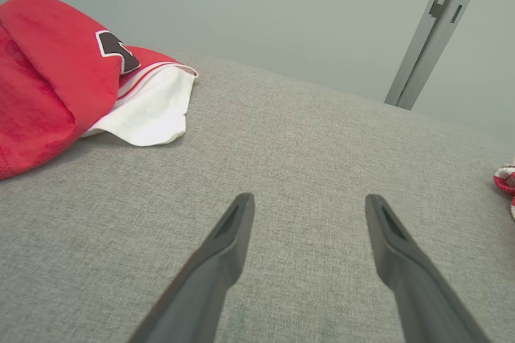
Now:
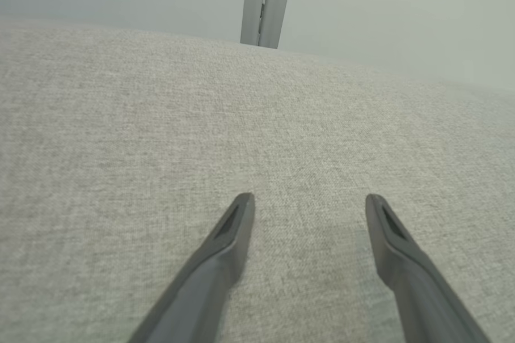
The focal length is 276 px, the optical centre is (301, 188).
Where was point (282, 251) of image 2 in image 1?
[436, 210]
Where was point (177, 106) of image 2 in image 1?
[386, 143]
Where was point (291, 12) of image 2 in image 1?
[429, 85]
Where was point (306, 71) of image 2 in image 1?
[446, 136]
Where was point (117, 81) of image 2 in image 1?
[358, 126]
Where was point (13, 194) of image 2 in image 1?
[341, 162]
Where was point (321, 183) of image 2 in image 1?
[454, 192]
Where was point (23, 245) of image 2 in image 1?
[350, 179]
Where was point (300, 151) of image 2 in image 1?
[444, 176]
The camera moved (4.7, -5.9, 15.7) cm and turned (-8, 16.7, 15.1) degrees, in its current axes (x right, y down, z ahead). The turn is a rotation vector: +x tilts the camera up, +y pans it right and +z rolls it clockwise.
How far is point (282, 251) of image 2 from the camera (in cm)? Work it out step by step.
In image 1: (436, 210)
Lens distortion: small
Corrected for the turn = (436, 210) rotated by (8, -16.7, -15.1) degrees = (344, 148)
Parallax in y = 148 - 251 = -103 px
Pixels from centre = 148 - 188 = -40 px
Depth = (focal length * move down - pixels from centre * move ahead) / parallax = (276 * (-5.9) - (-40) * 15.7) / (-103) = (-1628.4 - (-628)) / (-103) = -1000.4 / (-103) = 9.7 cm
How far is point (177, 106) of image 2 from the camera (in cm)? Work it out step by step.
In image 1: (386, 143)
Lens distortion: small
Corrected for the turn = (386, 143) rotated by (8, -16.7, -15.1) degrees = (286, 95)
Parallax in x = 286 - 177 = 109 px
Pixels from centre = 286 - 301 = -15 px
Depth = (focal length * move right - pixels from centre * move ahead) / parallax = (276 * 4.7 - (-15) * 15.7) / 109 = (1297.2 - (-235.5)) / 109 = 1532.7 / 109 = 14.1 cm
